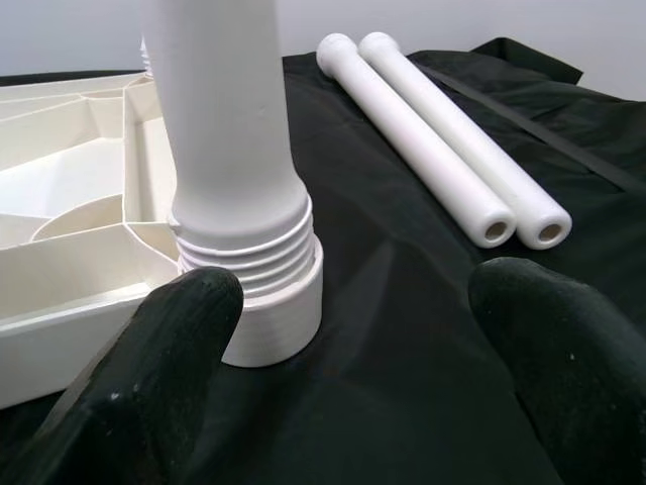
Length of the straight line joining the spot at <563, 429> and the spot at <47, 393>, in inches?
Looks like 6.4 in.
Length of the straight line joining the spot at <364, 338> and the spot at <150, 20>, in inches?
Looks like 5.3 in.
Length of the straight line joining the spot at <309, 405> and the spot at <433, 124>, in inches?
Looks like 9.4 in.
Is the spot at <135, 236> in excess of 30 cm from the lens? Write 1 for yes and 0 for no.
0
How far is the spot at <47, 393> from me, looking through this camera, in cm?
Somewhere near 14.5 cm.
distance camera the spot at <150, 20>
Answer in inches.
I'd estimate 3.7 in.
